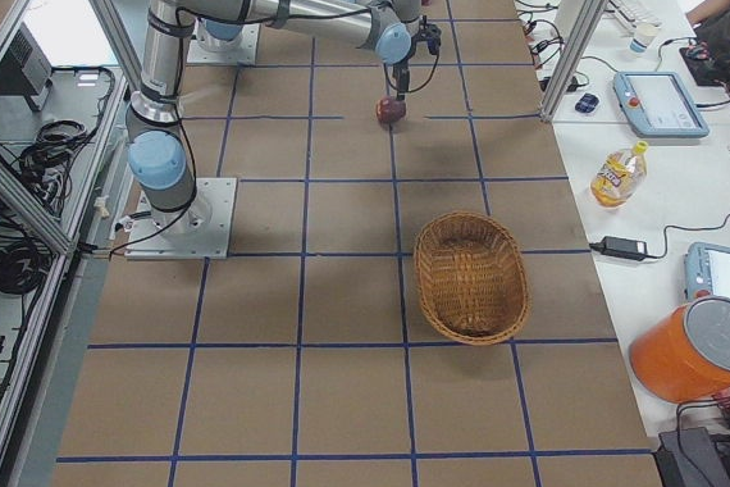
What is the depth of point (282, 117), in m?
1.419
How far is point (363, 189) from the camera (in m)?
1.283
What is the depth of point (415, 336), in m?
1.070
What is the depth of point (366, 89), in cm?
147.7
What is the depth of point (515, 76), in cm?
150.5
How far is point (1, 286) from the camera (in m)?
1.867
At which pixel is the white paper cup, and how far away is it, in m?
(643, 33), 1.627 m
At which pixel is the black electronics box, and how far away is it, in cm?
(696, 477), 91.9 cm
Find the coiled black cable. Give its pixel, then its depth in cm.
(21, 268), 198.9 cm
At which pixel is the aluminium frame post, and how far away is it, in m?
(597, 1), 1.101 m
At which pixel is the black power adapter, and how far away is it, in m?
(635, 250), 1.253 m
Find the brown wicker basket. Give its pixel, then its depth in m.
(473, 277), 1.119 m
